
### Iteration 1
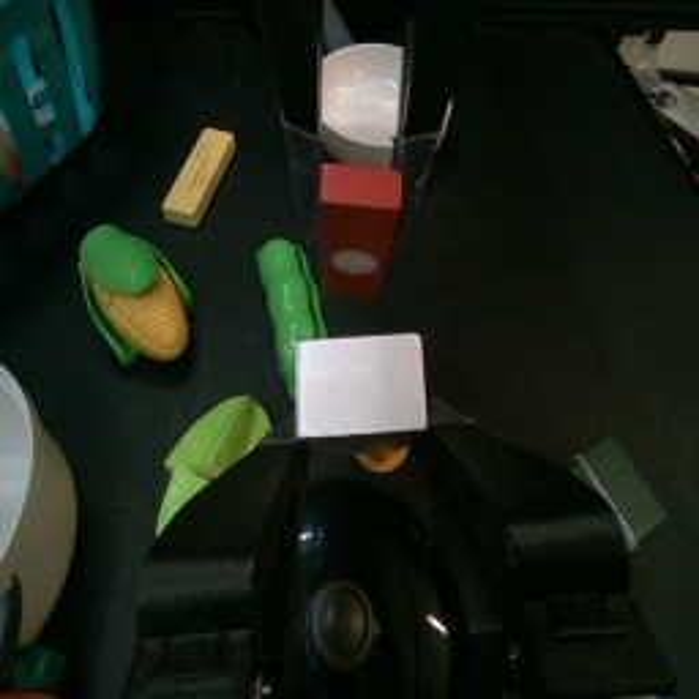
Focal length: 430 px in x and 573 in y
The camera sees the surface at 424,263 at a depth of 30.4 centimetres.
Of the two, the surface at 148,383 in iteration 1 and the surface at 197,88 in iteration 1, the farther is the surface at 197,88 in iteration 1.

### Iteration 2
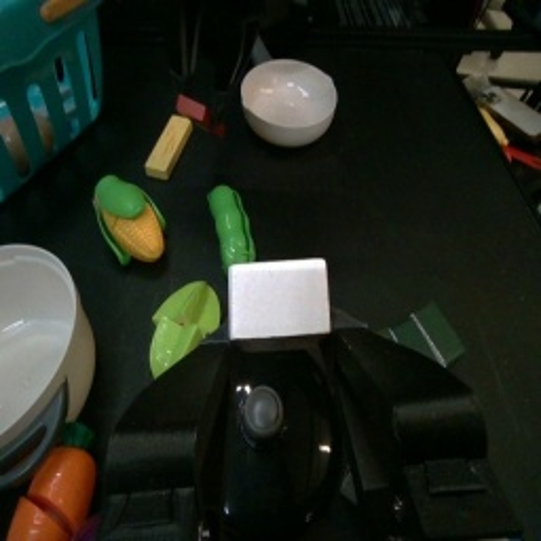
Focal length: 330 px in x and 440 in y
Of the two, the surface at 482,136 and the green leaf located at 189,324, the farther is the surface at 482,136.
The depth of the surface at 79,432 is 21.4 centimetres.
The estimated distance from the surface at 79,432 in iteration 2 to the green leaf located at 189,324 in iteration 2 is 8.7 centimetres.
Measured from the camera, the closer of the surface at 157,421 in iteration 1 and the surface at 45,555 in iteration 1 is the surface at 45,555 in iteration 1.

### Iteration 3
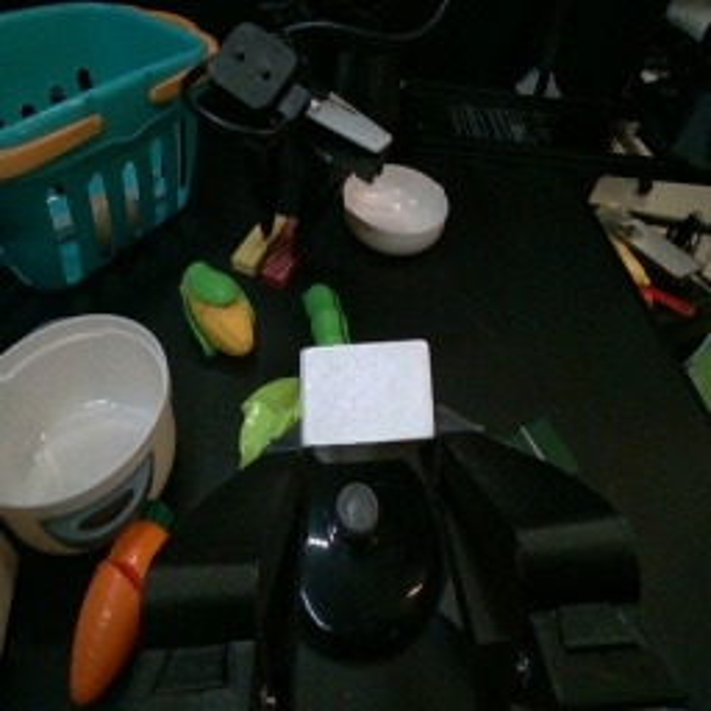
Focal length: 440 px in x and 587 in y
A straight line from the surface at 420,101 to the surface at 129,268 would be 49.0 centimetres long.
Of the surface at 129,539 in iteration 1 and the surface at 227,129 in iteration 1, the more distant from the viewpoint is the surface at 227,129 in iteration 1.
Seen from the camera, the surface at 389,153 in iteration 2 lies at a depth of 39.4 centimetres.
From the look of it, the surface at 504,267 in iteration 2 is 32.2 centimetres from the camera.
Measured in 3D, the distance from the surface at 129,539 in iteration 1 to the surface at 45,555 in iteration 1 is 4.2 centimetres.
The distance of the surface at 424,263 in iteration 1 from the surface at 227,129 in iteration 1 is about 19.2 centimetres.
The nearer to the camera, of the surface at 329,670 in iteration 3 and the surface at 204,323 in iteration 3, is the surface at 329,670 in iteration 3.
